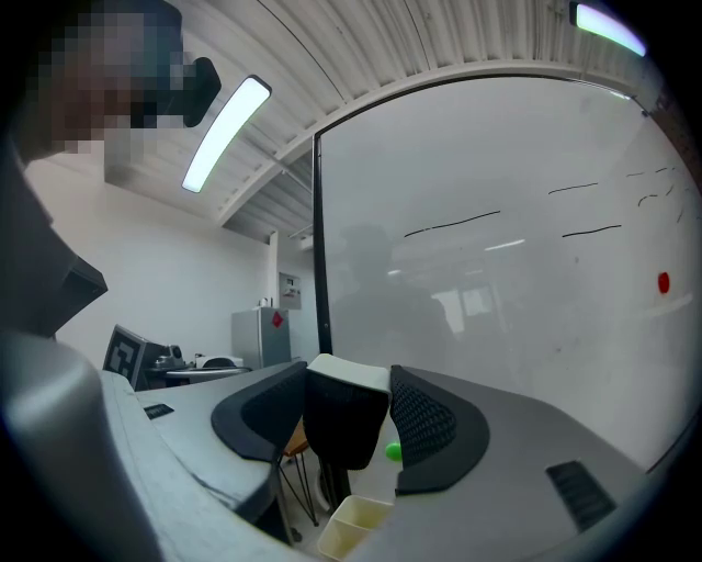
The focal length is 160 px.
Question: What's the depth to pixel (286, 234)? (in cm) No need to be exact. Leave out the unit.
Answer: 351

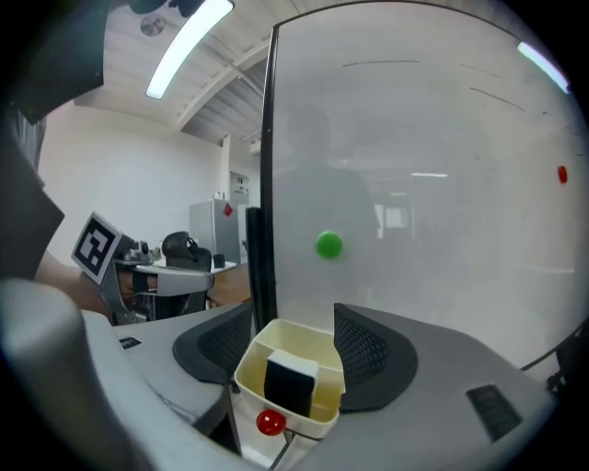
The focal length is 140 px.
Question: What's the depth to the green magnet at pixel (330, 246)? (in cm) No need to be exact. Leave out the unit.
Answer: 17

